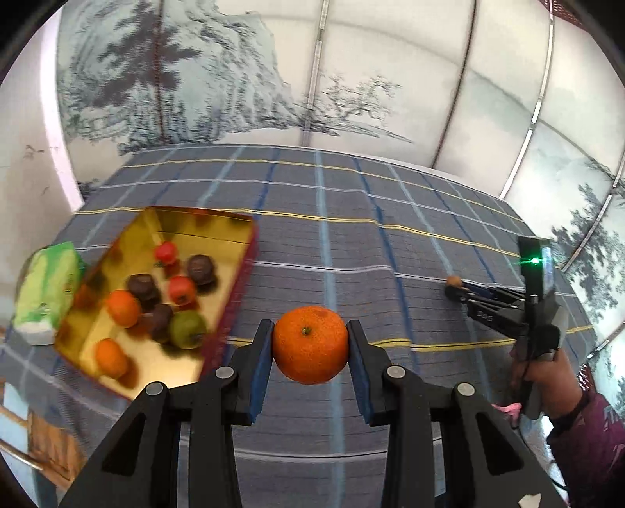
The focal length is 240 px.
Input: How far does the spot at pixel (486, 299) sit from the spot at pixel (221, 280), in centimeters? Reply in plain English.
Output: It comes to 31.8 cm.
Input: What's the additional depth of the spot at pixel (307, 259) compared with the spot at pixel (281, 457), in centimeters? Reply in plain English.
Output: 16.4 cm, approximately.
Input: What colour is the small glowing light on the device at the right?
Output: Green
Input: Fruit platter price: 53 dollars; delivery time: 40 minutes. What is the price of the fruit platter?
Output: The fruit platter costs 53 dollars.
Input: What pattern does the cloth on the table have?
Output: Plaid, with crossing lines
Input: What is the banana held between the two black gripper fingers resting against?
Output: It isn't a banana between the gripper fingers; it is a round orange fruit.
